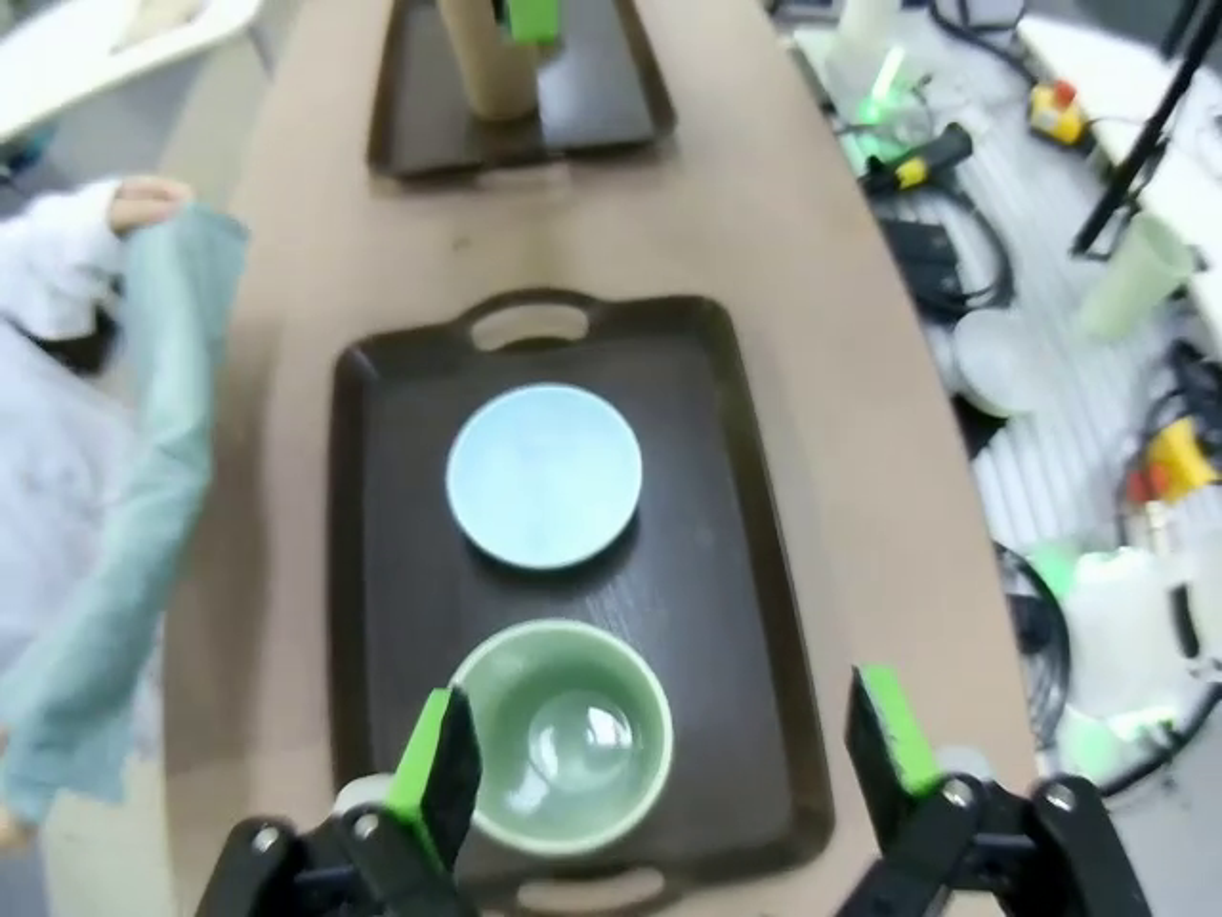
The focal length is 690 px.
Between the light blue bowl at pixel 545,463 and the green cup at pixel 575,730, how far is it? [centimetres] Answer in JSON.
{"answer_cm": 15.7}
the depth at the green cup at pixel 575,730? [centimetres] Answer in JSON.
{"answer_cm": 38.1}
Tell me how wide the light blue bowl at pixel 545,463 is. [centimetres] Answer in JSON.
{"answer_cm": 11.3}
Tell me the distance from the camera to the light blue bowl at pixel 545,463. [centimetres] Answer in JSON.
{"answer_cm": 40.4}
